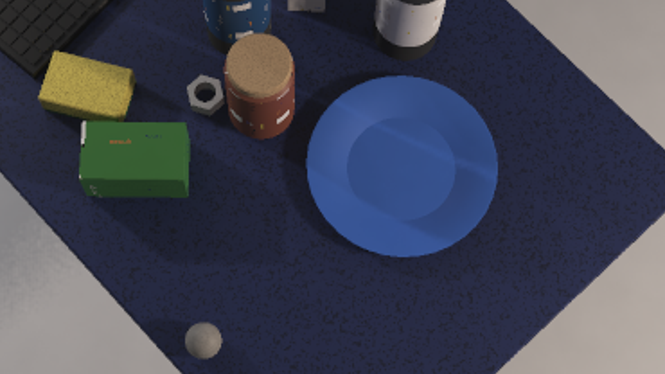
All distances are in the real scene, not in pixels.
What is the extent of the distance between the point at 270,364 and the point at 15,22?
502 mm

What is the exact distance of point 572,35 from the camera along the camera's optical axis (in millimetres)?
2276

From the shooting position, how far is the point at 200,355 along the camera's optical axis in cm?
142.6

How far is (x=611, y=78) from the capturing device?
7.396ft

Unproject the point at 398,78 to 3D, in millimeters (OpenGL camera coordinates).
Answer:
(76, 126, -1543)

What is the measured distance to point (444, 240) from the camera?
1.487 metres

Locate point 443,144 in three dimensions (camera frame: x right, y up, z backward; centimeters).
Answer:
(12.7, 4.9, -153.5)

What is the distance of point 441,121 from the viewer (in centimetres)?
153.9

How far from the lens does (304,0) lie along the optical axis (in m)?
1.558

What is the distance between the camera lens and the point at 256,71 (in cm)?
141.0

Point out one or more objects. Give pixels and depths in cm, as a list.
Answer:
- jar [259, 85]: 140.5 cm
- plate [401, 166]: 152.5 cm
- ball [203, 340]: 142.0 cm
- nut [203, 85]: 154.0 cm

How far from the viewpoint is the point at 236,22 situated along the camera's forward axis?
4.824 ft
